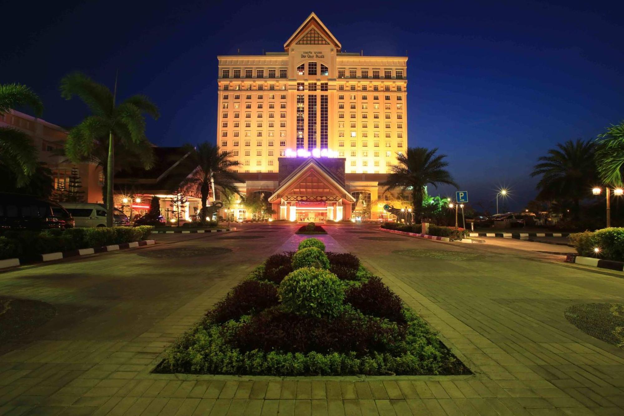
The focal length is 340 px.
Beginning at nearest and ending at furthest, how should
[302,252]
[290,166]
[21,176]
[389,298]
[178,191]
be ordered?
[389,298]
[302,252]
[21,176]
[178,191]
[290,166]

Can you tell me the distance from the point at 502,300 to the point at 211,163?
33.0 metres

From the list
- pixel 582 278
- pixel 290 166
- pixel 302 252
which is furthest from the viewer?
pixel 290 166

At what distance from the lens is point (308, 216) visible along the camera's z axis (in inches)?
2509

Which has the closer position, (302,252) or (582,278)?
(302,252)

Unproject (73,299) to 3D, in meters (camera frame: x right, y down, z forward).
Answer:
(-4.53, 1.74, 6.54)

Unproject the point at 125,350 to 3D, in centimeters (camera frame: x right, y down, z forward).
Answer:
(-221, 169, 407)

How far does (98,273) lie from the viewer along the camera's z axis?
372 inches

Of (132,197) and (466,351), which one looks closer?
(466,351)

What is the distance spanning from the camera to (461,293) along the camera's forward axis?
727 centimetres

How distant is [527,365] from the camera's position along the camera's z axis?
3705 millimetres

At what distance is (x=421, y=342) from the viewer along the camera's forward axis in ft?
13.3

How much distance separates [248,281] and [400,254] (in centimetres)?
955

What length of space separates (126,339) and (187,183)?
33549mm

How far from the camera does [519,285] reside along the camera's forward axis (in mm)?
8156

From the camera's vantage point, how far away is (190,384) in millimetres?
3217

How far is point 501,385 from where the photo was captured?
3.26 meters

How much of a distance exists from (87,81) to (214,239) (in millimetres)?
11187

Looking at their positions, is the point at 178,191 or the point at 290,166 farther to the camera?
the point at 290,166

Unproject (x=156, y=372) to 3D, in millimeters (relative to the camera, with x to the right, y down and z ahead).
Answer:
(-1563, 1652, 3465)

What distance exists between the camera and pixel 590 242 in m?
12.2

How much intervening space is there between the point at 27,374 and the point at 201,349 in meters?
1.70

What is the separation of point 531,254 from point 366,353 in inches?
569
